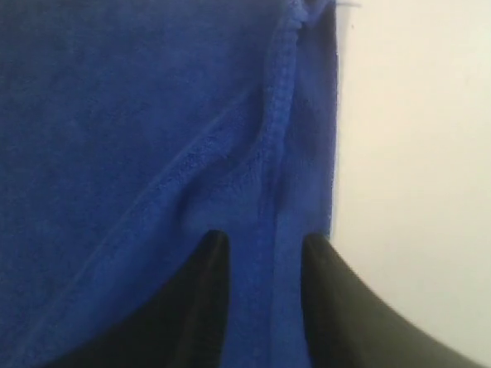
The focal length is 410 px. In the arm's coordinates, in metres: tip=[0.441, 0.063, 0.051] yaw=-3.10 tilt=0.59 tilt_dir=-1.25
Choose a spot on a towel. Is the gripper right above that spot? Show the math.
Towel: at (124, 98)
Where the gripper would land: (278, 258)
Gap right in the image ~ -0.069 m
Gap up in the image ~ 0.068 m
Image right, in the arm's axes = (cos(yaw), sin(yaw)) = (cos(-3.10), sin(-3.10)) = (-0.999, -0.042)
Image up, in the arm's axes = (-sin(yaw), cos(yaw)) = (0.042, -0.999)
Move = gap right * image right + gap up * image up = -0.069 * (-0.999, -0.042) + 0.068 * (0.042, -0.999) = (0.072, -0.065) m
New position = tip + move = (0.441, 0.063) + (0.072, -0.065) = (0.513, -0.002) m
Length of the move = sqrt(0.072**2 + (-0.065)**2) = 0.097 m
Lined up (within 0.02 m)? 0.097 >= 0.02, so no
